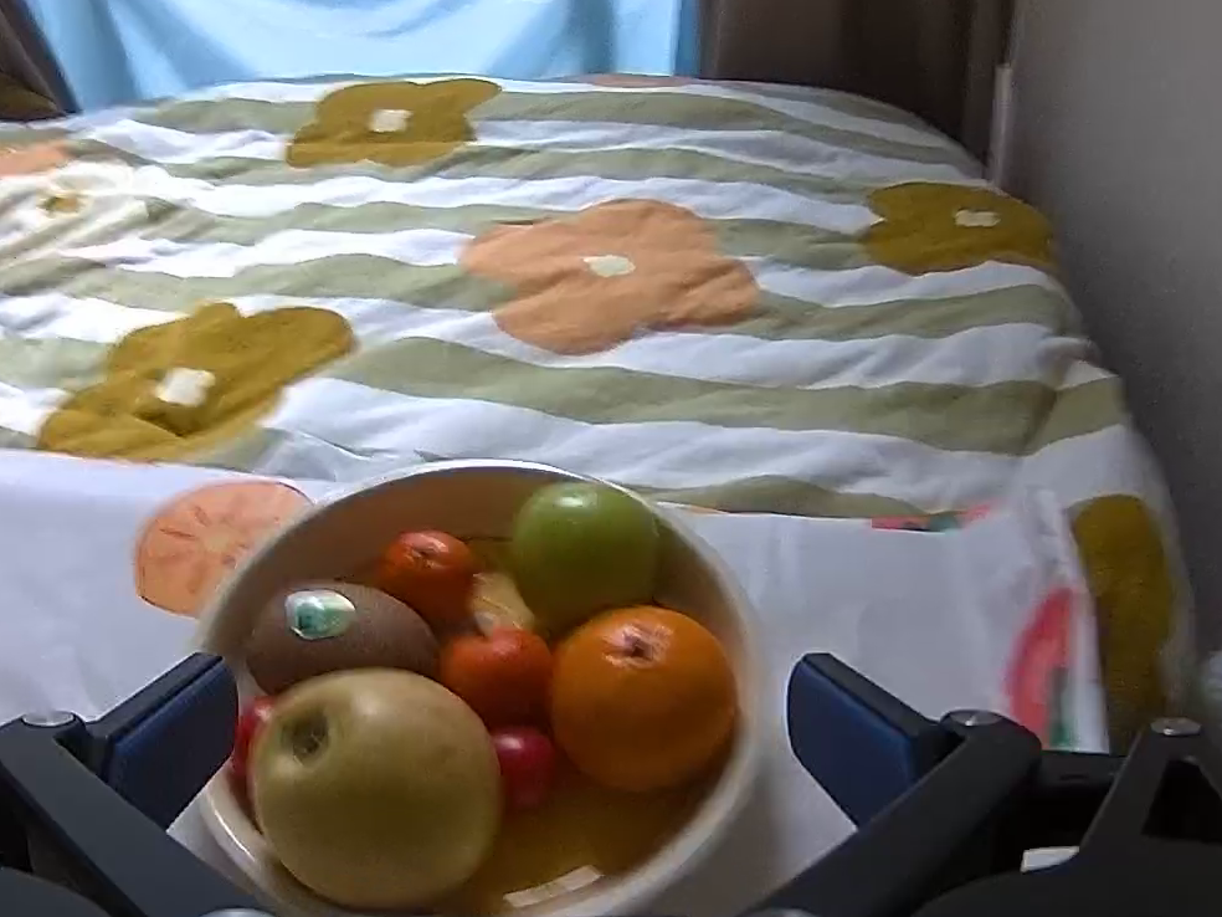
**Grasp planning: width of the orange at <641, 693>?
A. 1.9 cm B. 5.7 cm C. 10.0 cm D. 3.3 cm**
B

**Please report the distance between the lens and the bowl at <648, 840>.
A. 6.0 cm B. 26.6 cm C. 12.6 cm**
B

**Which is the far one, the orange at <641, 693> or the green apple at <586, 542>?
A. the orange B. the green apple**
B

